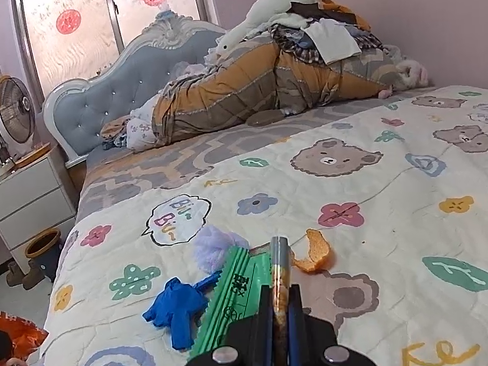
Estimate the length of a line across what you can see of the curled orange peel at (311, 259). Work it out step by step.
Actual size ≈ 5.8 cm
Opposite edges: (303, 272), (325, 238)
Size in the image = √((325 - 303)² + (272 - 238)²) = 40 px
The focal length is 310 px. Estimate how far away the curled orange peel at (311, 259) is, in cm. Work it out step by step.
Depth = focal length × actual size / size in the image = 310 × 5.8 / 40 = 45.0 cm
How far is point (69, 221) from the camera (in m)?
1.64
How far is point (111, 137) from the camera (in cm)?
165.9
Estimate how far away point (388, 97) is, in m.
1.40
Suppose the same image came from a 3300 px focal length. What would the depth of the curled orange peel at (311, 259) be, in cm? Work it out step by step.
Depth = focal length × actual size / size in the image = 3300 × 5.8 / 40 = 478.5 cm
